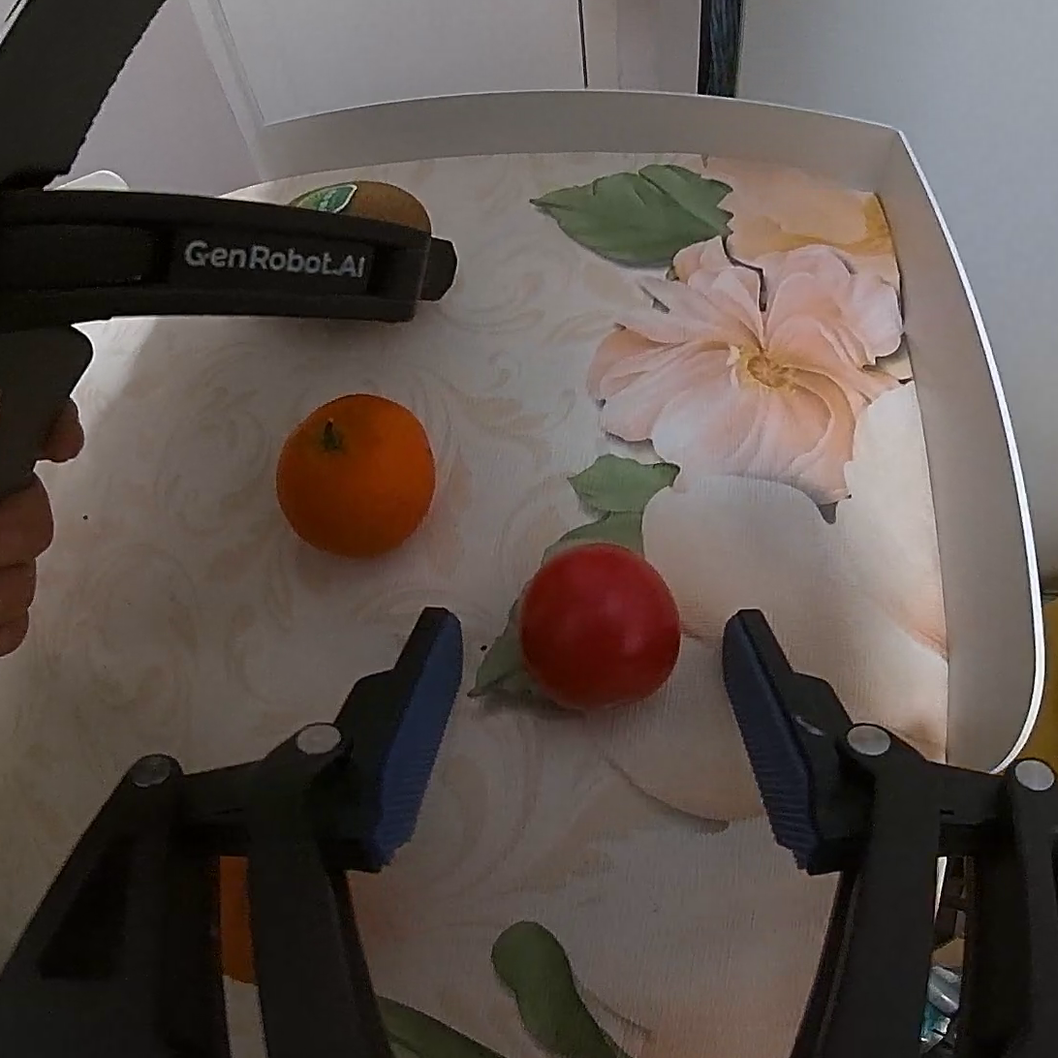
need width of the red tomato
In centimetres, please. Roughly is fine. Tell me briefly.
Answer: A gripper closing on the red tomato needs an opening of about 3 cm.
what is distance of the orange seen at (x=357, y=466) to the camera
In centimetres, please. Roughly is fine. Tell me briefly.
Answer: From the viewpoint of this photo, the orange seen at (x=357, y=466) is 12 cm away.
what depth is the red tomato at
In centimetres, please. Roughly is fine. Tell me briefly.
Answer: The red tomato is at a depth of 10 cm.
